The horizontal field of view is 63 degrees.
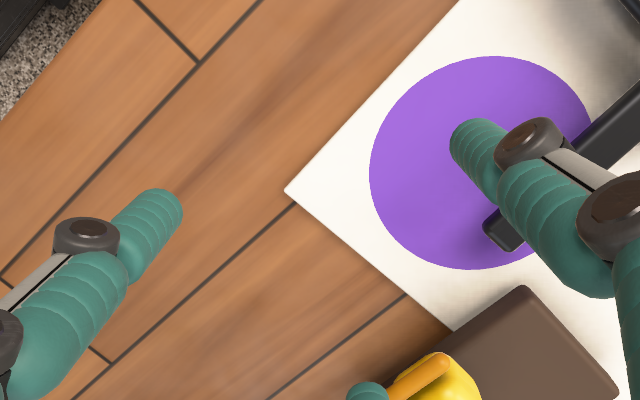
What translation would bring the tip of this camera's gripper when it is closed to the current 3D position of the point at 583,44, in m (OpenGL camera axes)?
(0.114, 0.092, -0.069)

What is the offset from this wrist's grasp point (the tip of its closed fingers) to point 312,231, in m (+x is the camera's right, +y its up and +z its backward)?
(-0.008, 0.006, -0.109)

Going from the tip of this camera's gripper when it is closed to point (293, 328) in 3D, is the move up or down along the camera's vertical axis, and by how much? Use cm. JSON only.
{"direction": "down", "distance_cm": 5.1}

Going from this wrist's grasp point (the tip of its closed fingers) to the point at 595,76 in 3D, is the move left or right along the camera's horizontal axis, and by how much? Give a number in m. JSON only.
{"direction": "right", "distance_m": 0.122}

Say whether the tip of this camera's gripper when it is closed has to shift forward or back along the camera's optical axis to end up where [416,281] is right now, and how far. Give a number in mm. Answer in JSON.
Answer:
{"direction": "forward", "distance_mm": 115}

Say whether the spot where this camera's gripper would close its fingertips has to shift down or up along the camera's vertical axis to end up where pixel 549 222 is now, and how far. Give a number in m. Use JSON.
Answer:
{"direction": "up", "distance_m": 0.018}

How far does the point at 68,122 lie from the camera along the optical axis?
10.06 inches

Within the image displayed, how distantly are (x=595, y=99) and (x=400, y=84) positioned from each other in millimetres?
91

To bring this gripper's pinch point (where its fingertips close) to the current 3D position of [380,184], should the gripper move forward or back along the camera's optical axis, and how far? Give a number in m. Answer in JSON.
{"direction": "forward", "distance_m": 0.095}

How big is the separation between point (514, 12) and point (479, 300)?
5.79 inches

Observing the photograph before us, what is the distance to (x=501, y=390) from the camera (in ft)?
0.904

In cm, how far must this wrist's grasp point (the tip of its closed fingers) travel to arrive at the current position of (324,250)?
11.3

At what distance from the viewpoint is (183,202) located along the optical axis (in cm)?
27.0

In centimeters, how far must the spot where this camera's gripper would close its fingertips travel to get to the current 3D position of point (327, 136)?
10.5

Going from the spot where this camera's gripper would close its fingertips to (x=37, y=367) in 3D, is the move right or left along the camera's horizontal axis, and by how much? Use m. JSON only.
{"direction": "left", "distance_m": 0.053}

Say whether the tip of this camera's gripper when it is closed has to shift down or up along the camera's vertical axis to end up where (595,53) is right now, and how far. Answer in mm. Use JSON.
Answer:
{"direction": "up", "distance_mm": 88}

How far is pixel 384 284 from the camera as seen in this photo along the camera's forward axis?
0.934ft

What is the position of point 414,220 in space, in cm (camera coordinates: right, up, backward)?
(4.8, -1.0, -26.7)

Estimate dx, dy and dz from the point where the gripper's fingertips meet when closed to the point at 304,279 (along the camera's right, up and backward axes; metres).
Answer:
(-0.012, -0.021, -0.119)
